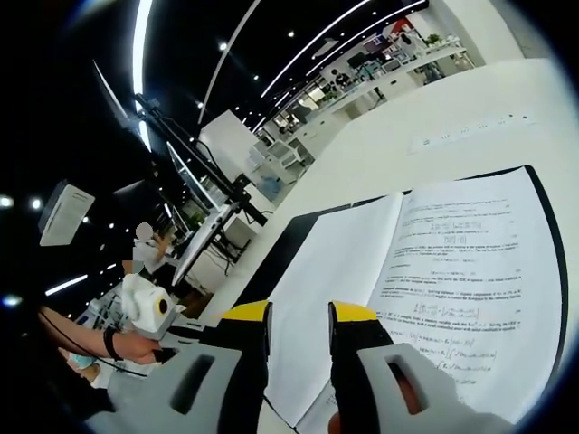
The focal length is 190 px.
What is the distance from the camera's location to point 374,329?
0.083 metres

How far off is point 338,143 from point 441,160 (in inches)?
21.61

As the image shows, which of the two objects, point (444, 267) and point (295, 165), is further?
point (295, 165)

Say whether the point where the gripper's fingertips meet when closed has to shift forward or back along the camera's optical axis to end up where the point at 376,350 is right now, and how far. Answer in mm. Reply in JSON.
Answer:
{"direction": "back", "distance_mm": 61}

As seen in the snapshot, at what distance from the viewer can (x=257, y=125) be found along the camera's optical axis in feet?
16.119

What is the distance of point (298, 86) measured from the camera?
4.579m

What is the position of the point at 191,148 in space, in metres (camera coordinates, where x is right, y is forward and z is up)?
(-0.355, 0.541, 0.244)

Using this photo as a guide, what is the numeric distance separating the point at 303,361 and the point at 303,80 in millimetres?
6138

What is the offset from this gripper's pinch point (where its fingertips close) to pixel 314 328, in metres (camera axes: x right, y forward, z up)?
(0.015, 0.059, -0.055)

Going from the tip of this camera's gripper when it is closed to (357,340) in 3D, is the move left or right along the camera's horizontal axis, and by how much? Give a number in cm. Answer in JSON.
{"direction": "right", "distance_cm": 2.5}

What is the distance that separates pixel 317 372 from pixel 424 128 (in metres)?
0.473

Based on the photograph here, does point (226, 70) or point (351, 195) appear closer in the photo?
point (351, 195)

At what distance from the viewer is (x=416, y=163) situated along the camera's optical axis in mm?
268

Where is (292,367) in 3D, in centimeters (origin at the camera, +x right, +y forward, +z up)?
(-0.5, 15.8, -15.4)

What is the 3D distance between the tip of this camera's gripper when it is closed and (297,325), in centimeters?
10.2

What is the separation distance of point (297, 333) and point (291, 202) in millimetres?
424

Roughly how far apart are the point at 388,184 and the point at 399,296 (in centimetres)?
20.4

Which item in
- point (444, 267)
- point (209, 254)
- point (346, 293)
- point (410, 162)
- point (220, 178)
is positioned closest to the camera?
point (444, 267)

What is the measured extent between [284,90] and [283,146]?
294.1 centimetres

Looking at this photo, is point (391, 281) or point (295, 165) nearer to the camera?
point (391, 281)

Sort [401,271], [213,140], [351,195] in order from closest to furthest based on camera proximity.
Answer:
[401,271] → [351,195] → [213,140]

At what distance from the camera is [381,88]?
1597 millimetres

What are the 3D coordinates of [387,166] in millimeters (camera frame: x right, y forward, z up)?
(174, 329, 104)

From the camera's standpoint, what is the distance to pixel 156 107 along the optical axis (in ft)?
1.503

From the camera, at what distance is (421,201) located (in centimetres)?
19.7

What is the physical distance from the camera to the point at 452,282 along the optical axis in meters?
0.111

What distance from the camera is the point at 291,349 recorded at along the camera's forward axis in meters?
0.180
